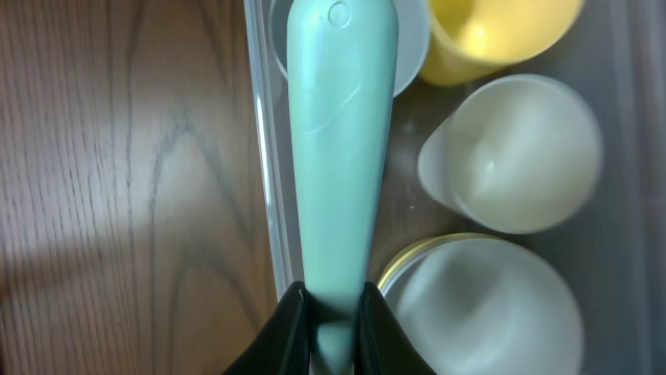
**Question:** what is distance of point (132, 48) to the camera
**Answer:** 24.0 cm

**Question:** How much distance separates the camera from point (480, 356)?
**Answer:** 23.0 cm

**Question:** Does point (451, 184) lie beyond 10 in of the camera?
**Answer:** no

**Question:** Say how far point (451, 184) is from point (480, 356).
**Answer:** 14.6 cm

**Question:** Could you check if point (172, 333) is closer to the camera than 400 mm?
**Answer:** yes

